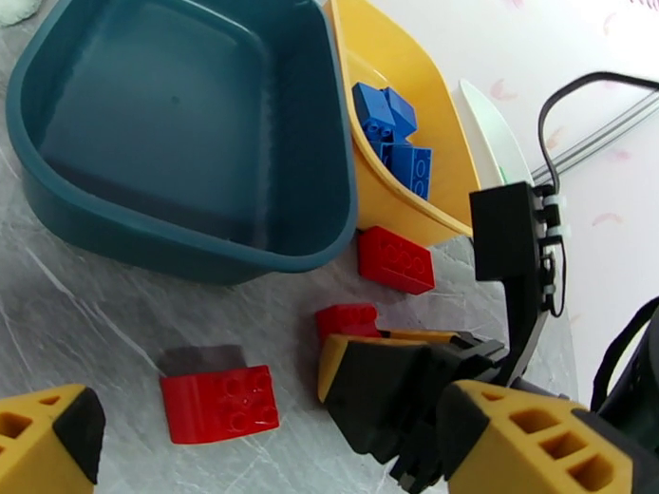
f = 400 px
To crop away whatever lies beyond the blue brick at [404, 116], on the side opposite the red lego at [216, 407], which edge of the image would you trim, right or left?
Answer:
Right.
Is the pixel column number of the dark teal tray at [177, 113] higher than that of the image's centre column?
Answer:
No.
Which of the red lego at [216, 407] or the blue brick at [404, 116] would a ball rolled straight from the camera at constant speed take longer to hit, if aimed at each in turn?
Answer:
The blue brick.
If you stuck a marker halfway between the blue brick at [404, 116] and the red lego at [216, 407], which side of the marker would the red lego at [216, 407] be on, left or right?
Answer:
Left.
